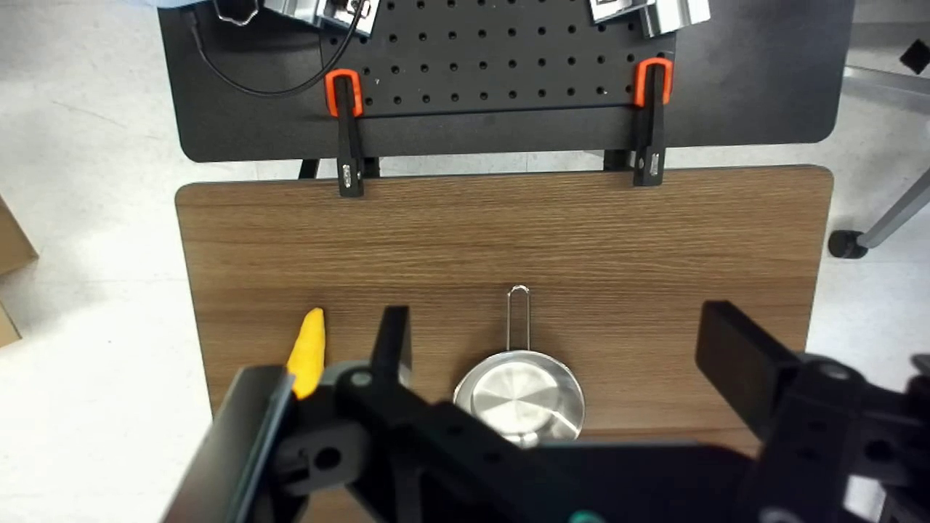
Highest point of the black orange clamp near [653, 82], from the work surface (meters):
0.05
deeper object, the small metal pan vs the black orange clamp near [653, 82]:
small metal pan
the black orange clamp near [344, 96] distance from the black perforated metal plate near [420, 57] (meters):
0.07
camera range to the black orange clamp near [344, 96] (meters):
0.45
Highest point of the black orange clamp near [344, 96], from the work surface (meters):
0.05
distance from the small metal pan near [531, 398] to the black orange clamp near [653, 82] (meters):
0.33
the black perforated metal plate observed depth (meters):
0.45
